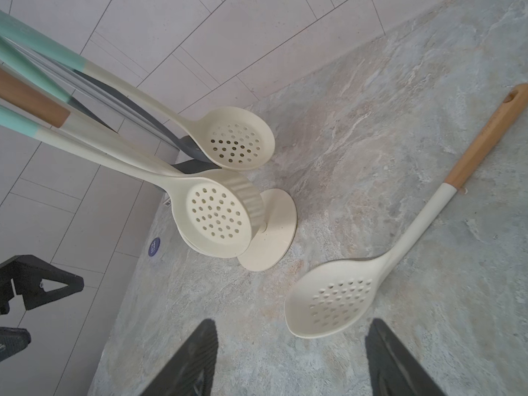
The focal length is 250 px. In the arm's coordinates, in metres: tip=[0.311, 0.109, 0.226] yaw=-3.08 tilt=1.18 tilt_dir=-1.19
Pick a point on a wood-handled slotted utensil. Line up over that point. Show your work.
Wood-handled slotted utensil: pixel (329, 299)
Where the gripper would land: (430, 357)
Gap right in the picture ≈ -0.095 m
Gap up in the picture ≈ 0.057 m
Picture right, in the arm's axes = (cos(yaw), sin(yaw)) = (cos(-3.08), sin(-3.08)) = (-0.998, -0.062)
Picture up, in the arm's axes = (-sin(yaw), cos(yaw)) = (0.062, -0.998)
Move = gap right × picture right + gap up × picture up = -0.095 × (-0.998, -0.062) + 0.057 × (0.062, -0.998) = (0.098, -0.051) m
Goal = tip + move = (0.311, 0.109) + (0.098, -0.051) = (0.409, 0.058) m
Distance to move = √(0.098² + (-0.051)²) = 0.110 m
Lined up before the move (within 0.02 m)? 0.110 ≥ 0.02, so no
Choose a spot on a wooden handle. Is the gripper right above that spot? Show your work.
Wooden handle: pixel (520, 96)
Where the gripper would land: (430, 357)
Gap right in the picture ≈ 0.154 m
Gap up in the picture ≈ 0.210 m
Picture right, in the arm's axes = (cos(yaw), sin(yaw)) = (cos(-3.08), sin(-3.08)) = (-0.998, -0.062)
Picture up, in the arm's axes = (-sin(yaw), cos(yaw)) = (0.062, -0.998)
Move = gap right × picture right + gap up × picture up = 0.154 × (-0.998, -0.062) + 0.210 × (0.062, -0.998) = (-0.141, -0.219) m
Goal = tip + move = (0.311, 0.109) + (-0.141, -0.219) = (0.170, -0.110) m
Distance to move = √((-0.141)² + (-0.219)²) = 0.260 m
Lined up (within 0.02 m)? 0.260 ≥ 0.02, so no
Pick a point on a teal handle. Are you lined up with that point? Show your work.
Teal handle: pixel (5, 28)
Where the gripper would land: (430, 357)
Gap right in the picture ≈ -0.183 m
Gap up in the picture ≈ 0.203 m
Picture right, in the arm's axes = (cos(yaw), sin(yaw)) = (cos(-3.08), sin(-3.08)) = (-0.998, -0.062)
Picture up, in the arm's axes = (-sin(yaw), cos(yaw)) = (0.062, -0.998)
Move = gap right × picture right + gap up × picture up = -0.183 × (-0.998, -0.062) + 0.203 × (0.062, -0.998) = (0.195, -0.191) m
Goal = tip + move = (0.311, 0.109) + (0.195, -0.191) = (0.506, -0.082) m
Distance to move = √(0.195² + (-0.191)²) = 0.273 m
Lined up (within 0.02 m)? 0.273 ≥ 0.02, so no
